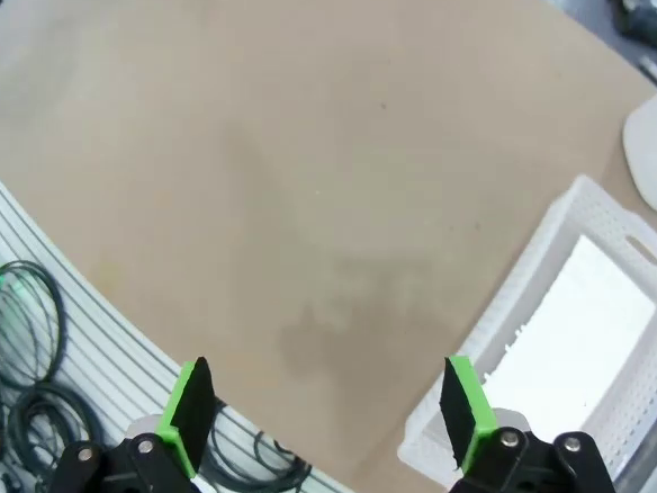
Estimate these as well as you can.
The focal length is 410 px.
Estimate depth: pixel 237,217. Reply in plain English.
The z-distance from the camera to pixel 237,217 is 0.407m.
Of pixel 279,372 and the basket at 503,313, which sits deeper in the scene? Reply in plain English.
Looking at pixel 279,372 and the basket at 503,313, the one further back is pixel 279,372.
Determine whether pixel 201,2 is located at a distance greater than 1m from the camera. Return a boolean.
false
